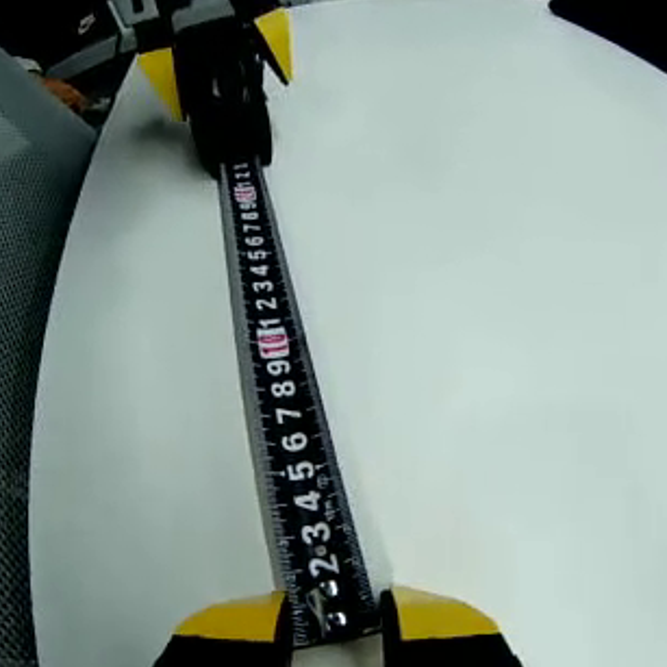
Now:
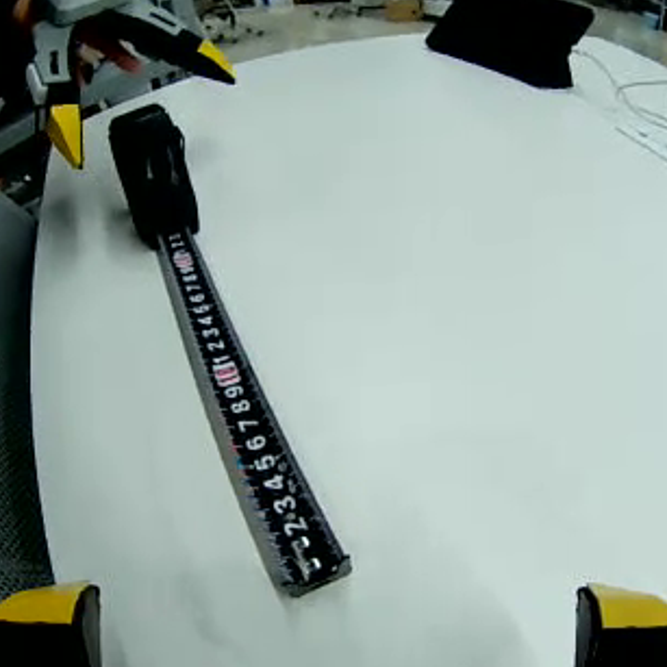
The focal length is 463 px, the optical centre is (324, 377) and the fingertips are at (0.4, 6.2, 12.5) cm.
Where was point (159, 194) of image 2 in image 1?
[228, 115]
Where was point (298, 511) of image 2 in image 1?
[331, 546]
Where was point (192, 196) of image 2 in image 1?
[266, 120]
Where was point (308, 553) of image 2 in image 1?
[332, 604]
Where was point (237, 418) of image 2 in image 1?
[276, 404]
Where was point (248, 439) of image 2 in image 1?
[285, 436]
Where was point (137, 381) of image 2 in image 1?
[169, 328]
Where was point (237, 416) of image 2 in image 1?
[277, 401]
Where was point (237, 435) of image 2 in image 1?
[272, 427]
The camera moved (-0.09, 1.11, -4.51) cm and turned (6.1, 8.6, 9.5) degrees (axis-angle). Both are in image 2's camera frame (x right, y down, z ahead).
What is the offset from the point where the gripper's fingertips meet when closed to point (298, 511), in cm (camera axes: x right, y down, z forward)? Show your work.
Same point in image 1: (331, 546)
Lens distortion: small
Without the rotation = (331, 546) rotated by (-6.1, -8.6, -9.5) degrees = (294, 607)
Parallax in y = 607 - 511 = 96 px
Pixels from centre = 607 - 377 = 230 px
Depth = (focal length * move down - pixels from centre * move ahead) / parallax = (463 * 1.11 - 230 * (-4.51)) / 96 = (513.93 - (-1037.3)) / 96 = 1551.23 / 96 = 16.2 cm
Right of the camera = (x - centre x) * depth / focal length = (298 - 324) * 16.2 / 463 = -0.9 cm
Down from the camera = (y - centre y) * depth / focal length = (511 - 377) * 16.2 / 463 = 4.7 cm
From the fingertips = (right, down, depth) - fingertips = (-0.9, 4.7, 16.2) - (0.4, 6.2, 12.5) = (-1.3, -1.5, 3.7) cm
Between the fingers? no
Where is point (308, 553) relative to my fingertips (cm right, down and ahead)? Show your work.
Same point in image 1: (332, 604)
Lens distortion: noticeable, but triangulation still works here
Without the rotation = (332, 604) rotated by (-6.1, -8.6, -9.5) degrees = (305, 670)
Parallax in y = 670 - 553 = 117 px
Pixels from centre = 670 - 377 = 293 px
Depth = (focal length * move down - pixels from centre * move ahead) / parallax = (463 * 1.11 - 293 * (-4.51)) / 117 = (513.93 - (-1321.43)) / 117 = 1835.36 / 117 = 15.7 cm
Right of the camera: about -0.6 cm
Down from the camera: about 6.2 cm
From the fingertips = (right, down, depth) - fingertips = (-0.6, 6.2, 15.7) - (0.4, 6.2, 12.5) = (-1.0, 0.0, 3.2) cm
Between the fingers? no
